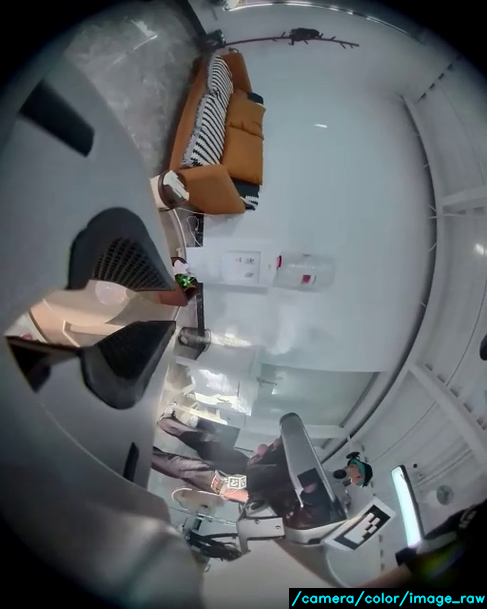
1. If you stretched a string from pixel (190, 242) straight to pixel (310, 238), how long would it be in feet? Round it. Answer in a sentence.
That's roughly 4 feet.
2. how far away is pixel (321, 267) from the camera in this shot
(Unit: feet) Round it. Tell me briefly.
Maybe 3 feet.
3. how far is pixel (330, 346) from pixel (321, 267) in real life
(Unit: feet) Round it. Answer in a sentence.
They're about 3 feet apart.
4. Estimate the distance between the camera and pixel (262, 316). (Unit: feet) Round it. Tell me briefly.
About 5 feet.
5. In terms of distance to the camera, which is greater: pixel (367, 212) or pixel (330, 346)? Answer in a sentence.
The farther one is pixel (330, 346).
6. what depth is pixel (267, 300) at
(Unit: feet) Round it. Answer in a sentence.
I'd estimate 5 feet.
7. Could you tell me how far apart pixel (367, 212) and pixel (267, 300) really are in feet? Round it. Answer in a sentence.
I'd say 4 feet.
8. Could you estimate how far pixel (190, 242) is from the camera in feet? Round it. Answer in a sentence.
It's roughly 4 feet from the lens.
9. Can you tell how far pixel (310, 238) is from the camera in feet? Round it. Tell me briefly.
Around 4 feet.
